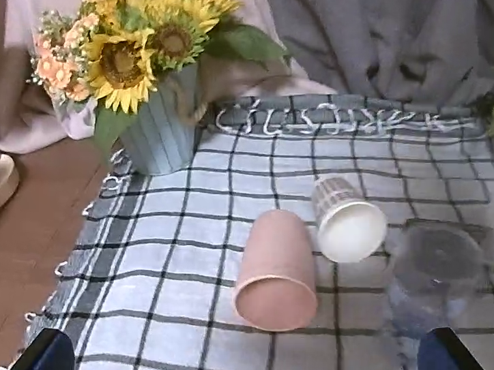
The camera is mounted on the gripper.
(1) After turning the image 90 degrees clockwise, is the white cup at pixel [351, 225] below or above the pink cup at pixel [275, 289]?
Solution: Below
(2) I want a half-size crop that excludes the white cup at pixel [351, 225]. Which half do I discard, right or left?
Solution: Right
